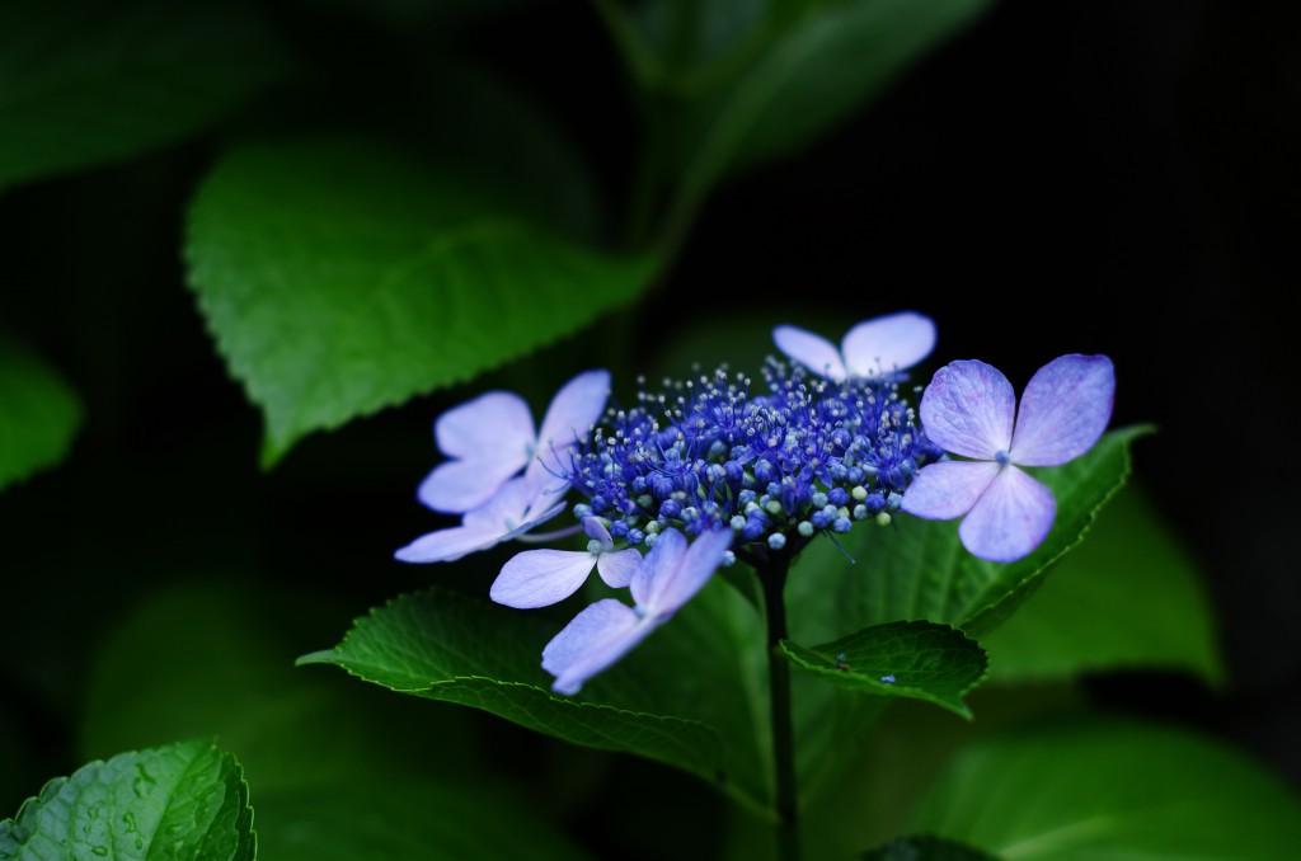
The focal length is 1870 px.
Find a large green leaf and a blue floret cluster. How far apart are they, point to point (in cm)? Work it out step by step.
Large green leaf: pixel (377, 280), depth: about 41.6 cm
Blue floret cluster: pixel (752, 459), depth: about 29.2 cm
Gap in the image plane: about 8.5 cm
Depth gap = 41.6 - 29.2 = 12.4 cm
Straight-line distance = sqrt(gap in the image plane^2 + depth gap^2) = sqrt(8.5^2 + 12.4^2) = 15.0 cm
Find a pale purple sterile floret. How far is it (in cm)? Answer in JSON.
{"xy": [1006, 447], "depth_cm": 28.7}
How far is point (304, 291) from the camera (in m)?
0.408
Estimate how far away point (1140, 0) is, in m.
0.538
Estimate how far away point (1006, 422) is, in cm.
28.7
